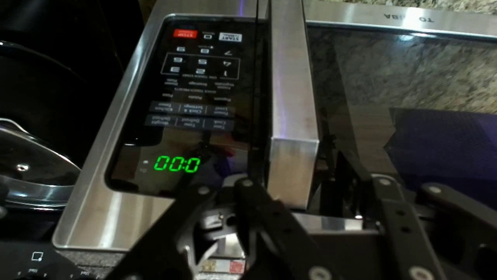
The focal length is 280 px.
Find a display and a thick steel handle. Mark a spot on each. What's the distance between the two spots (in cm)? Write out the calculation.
Display: at (190, 167), depth ≈ 17.4 cm
Thick steel handle: at (296, 135), depth ≈ 14.1 cm
Offset in the image plane ≈ 6.2 cm
Depth offset = 17.4 - 14.1 = 3.3 cm
Distance = √(offset in the image plane² + depth offset²) = √(6.2² + 3.3²) = 7.0 cm
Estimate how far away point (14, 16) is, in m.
0.300
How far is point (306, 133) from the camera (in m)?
0.142
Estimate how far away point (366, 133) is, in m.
0.203
